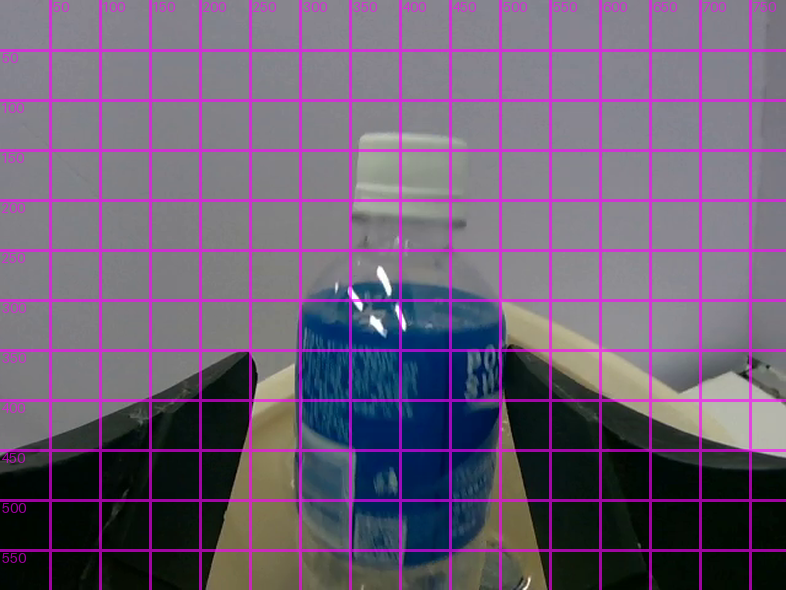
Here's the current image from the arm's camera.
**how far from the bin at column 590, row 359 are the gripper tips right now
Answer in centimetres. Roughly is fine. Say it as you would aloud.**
thirteen centimetres

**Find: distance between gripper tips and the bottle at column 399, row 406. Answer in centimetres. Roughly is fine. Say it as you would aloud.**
four centimetres

